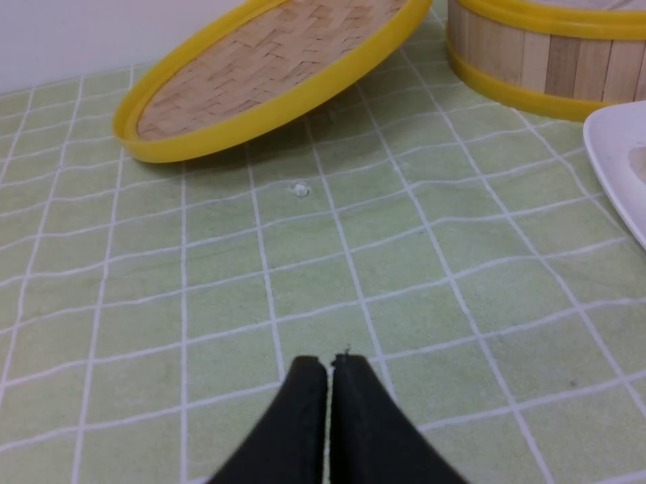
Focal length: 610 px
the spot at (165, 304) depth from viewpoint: 13.1 in
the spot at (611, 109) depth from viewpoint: 14.2 in
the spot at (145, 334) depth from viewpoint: 12.5 in
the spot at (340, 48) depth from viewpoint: 17.6 in
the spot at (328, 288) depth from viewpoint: 12.8 in
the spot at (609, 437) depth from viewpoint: 9.5 in
